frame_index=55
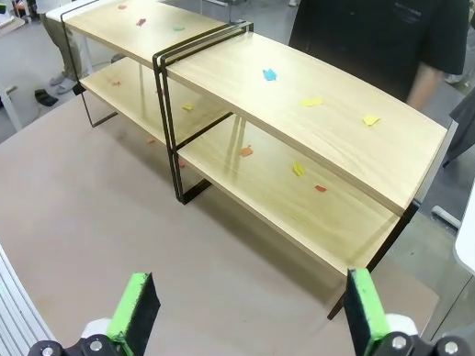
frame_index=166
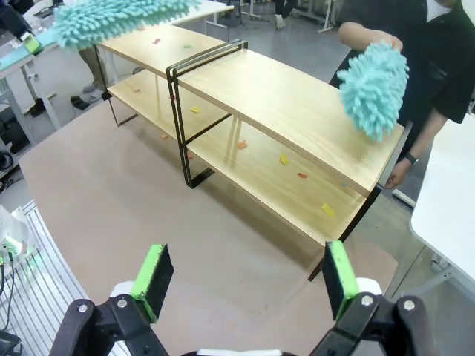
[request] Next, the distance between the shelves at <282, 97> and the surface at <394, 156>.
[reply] 216 mm.
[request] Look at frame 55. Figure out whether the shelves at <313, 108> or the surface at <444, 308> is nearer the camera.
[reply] The shelves at <313, 108>.
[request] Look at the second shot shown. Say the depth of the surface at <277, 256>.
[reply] 622 mm.
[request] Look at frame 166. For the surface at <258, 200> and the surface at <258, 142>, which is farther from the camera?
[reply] The surface at <258, 142>.
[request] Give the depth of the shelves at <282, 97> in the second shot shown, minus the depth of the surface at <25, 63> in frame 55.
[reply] -2204 mm.
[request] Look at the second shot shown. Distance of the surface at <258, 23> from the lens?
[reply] 3584 mm.
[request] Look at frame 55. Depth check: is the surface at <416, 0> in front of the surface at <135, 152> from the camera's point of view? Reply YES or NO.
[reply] YES.
